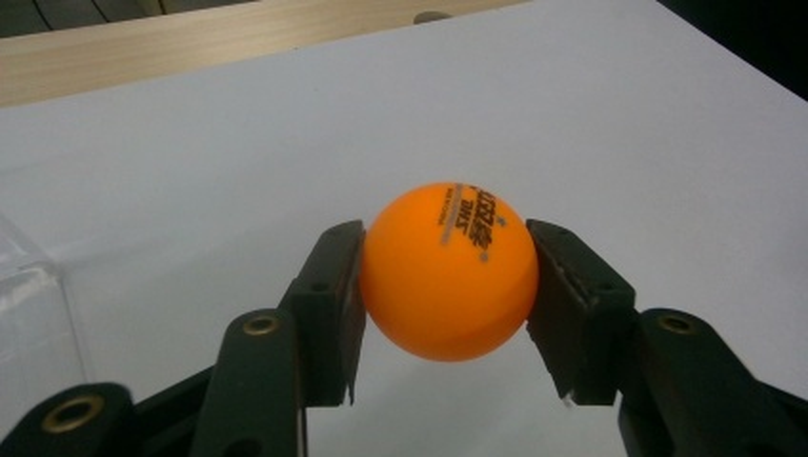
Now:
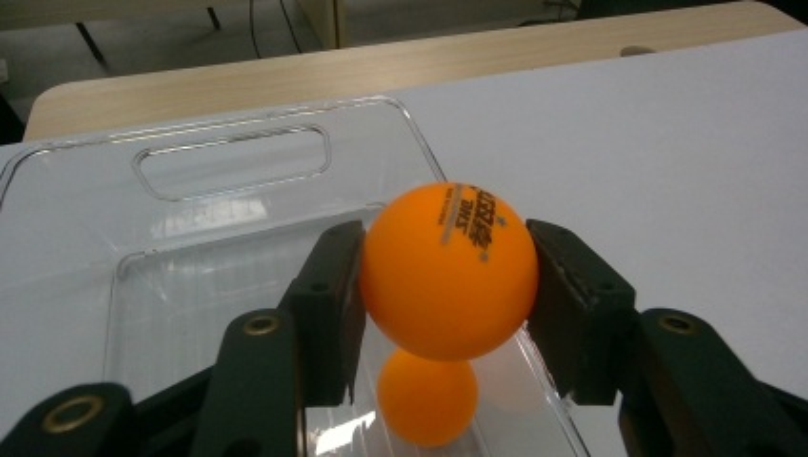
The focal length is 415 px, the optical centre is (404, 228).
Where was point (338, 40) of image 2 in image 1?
[162, 6]
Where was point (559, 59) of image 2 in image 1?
[344, 32]
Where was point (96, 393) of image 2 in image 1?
on the gripper
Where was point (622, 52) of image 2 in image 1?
[416, 19]
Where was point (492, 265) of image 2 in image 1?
moved
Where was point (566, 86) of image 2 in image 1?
[335, 67]
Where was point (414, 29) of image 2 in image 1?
out of view
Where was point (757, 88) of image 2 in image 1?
[541, 55]
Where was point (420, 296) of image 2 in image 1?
moved
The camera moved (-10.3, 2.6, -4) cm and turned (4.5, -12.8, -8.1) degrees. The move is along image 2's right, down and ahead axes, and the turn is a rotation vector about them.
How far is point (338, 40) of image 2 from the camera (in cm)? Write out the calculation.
Same point in image 1: (162, 6)
Lens distortion: small
Corrected for the turn = (162, 6) rotated by (-4.5, 12.8, 8.1) degrees = (306, 41)
Disparity in x = 306 - 338 = -32 px
Pixels from centre = 306 - 404 = -98 px
Depth = (focal length * move right - pixels from centre * move ahead) / disparity = (415 * (-10.3) - (-98) * (-4)) / (-32) = (-4274.5 - 392) / (-32) = -4666.5 / (-32) = 145.8 cm
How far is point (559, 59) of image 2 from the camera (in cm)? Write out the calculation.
Same point in image 1: (344, 32)
Lens distortion: small
Corrected for the turn = (344, 32) rotated by (-4.5, 12.8, 8.1) degrees = (462, 71)
Disparity in x = 462 - 559 = -97 px
Pixels from centre = 462 - 404 = 58 px
Depth = (focal length * move right - pixels from centre * move ahead) / disparity = (415 * (-10.3) - 58 * (-4)) / (-97) = (-4274.5 - (-232)) / (-97) = -4042.5 / (-97) = 41.7 cm
